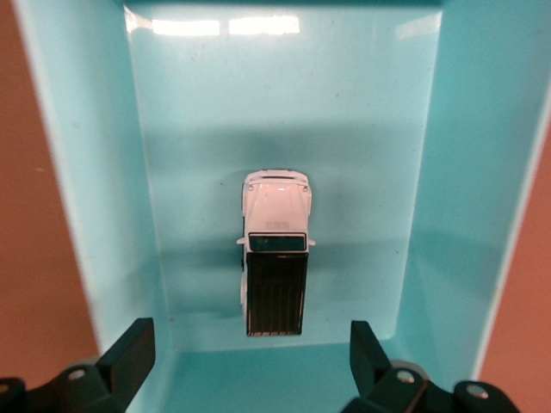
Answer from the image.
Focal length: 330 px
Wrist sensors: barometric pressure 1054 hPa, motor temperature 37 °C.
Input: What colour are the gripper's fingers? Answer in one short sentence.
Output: The gripper's fingers are black.
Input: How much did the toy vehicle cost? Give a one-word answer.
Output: Unknown
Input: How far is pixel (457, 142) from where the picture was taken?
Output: ~22.7 cm.
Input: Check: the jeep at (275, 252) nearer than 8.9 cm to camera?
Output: No.
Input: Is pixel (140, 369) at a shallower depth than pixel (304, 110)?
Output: Yes.
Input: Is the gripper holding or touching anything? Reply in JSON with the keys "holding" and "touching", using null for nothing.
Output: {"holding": null, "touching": null}
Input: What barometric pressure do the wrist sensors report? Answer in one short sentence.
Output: The barometric pressure is 1054 hPa.
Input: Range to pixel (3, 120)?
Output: ~23.4 cm.
